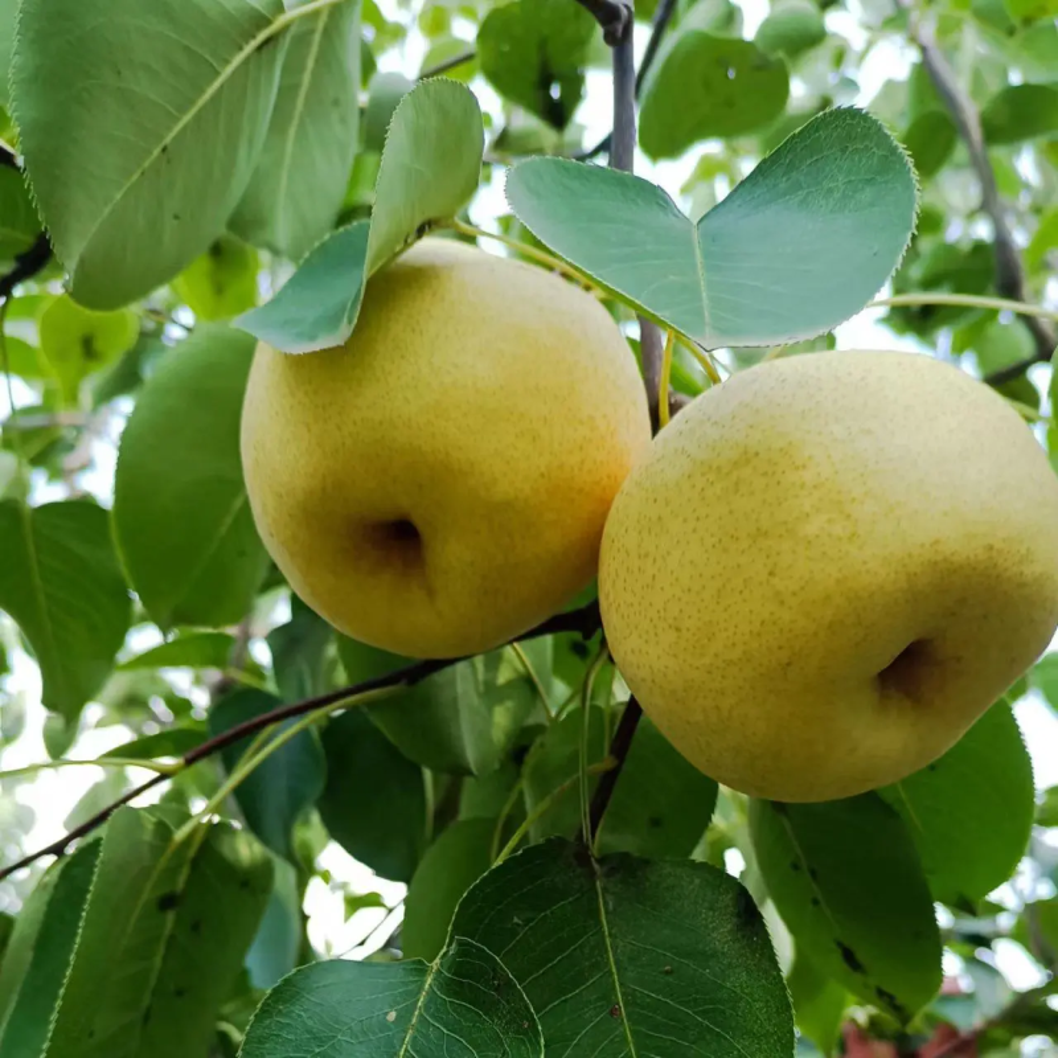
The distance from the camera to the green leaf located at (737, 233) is 28.0 centimeters.
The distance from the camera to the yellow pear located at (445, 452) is 30.7 centimeters.
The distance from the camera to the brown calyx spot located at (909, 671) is 30.6 centimeters.
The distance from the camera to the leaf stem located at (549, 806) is 35.8 centimeters.
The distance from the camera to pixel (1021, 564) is 28.5 centimeters.
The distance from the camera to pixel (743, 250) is 27.3 centimeters.
